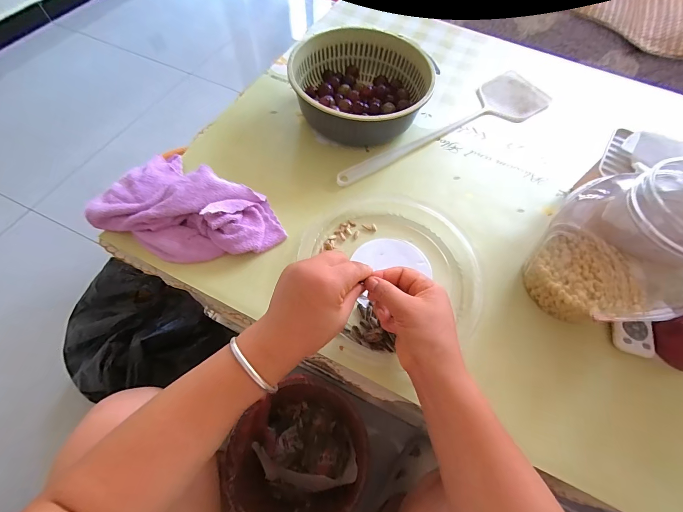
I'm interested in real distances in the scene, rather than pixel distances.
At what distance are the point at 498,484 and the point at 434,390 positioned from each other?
77 mm

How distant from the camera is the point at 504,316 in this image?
392 mm

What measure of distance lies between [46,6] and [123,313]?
1793 mm

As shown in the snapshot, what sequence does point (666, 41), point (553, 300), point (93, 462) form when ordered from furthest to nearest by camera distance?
1. point (666, 41)
2. point (553, 300)
3. point (93, 462)

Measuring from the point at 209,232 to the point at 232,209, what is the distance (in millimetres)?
41

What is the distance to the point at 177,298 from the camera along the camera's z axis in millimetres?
710

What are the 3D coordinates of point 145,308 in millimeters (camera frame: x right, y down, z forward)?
(-414, 112, 666)

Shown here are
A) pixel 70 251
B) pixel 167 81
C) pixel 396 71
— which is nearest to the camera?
pixel 396 71

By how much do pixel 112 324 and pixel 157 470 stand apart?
51.1 centimetres

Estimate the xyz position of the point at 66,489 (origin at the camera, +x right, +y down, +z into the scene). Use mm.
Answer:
(-210, 179, 241)

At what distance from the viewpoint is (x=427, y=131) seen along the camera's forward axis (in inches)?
21.09

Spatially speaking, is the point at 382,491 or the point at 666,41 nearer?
the point at 382,491

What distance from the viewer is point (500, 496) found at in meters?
0.24

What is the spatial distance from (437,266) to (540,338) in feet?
0.48

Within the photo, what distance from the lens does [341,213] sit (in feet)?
1.46

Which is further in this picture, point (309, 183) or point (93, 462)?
point (309, 183)

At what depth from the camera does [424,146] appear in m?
0.52

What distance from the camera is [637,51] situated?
0.90 meters

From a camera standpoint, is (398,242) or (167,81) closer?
(398,242)

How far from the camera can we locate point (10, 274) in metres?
0.95

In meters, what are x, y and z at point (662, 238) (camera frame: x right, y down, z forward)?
(0.260, -0.014, 0.255)

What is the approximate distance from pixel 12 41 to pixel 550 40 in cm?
214.3

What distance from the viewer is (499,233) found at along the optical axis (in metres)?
0.45
